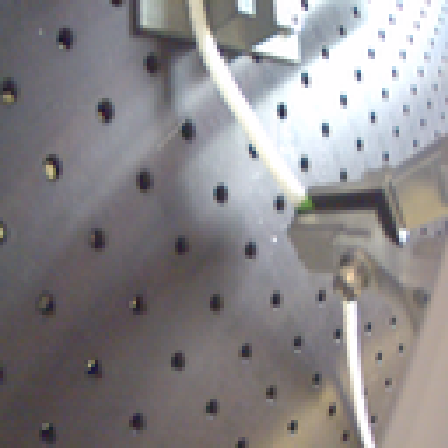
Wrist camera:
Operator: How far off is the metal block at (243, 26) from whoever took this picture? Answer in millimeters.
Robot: 149 mm
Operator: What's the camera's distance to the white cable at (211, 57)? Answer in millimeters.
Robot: 135 mm
